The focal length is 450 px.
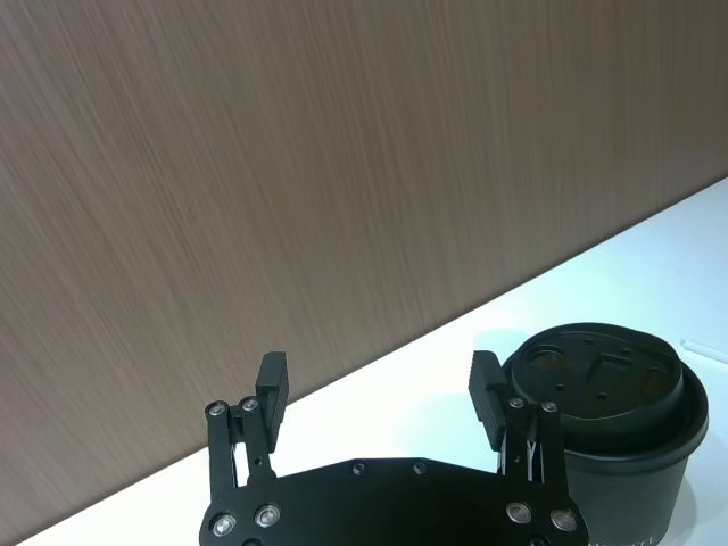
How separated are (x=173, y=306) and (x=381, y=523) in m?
0.282

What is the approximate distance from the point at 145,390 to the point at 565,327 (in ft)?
1.026

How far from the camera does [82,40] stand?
27.4cm

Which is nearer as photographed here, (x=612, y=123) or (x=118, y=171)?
(x=118, y=171)

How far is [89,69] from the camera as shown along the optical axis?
28.0 centimetres

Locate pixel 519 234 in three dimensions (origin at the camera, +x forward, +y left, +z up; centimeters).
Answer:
(47.9, -16.7, 4.3)

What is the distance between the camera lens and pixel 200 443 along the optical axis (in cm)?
39.0

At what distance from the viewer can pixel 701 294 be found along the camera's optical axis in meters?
0.397

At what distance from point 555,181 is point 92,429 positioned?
491 mm

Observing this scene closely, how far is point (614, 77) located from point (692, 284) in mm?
229

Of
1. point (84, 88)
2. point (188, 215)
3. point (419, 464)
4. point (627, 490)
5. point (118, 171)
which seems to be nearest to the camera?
point (419, 464)

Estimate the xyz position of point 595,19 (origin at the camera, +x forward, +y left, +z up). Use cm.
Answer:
(43.6, -22.9, 25.2)

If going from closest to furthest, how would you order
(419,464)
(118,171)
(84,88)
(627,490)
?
(419,464)
(627,490)
(84,88)
(118,171)

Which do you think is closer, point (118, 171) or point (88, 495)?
point (118, 171)

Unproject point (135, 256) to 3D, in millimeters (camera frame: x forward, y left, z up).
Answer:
(323, 165, 13)

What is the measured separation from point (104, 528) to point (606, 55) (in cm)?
62.8

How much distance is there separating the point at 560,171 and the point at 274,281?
0.324 m

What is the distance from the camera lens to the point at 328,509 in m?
0.115

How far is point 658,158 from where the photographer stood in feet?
1.760

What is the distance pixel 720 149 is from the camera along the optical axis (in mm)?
583

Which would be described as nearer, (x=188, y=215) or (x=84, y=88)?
(x=84, y=88)

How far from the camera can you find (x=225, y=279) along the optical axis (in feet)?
1.171

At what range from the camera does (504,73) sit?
411 millimetres
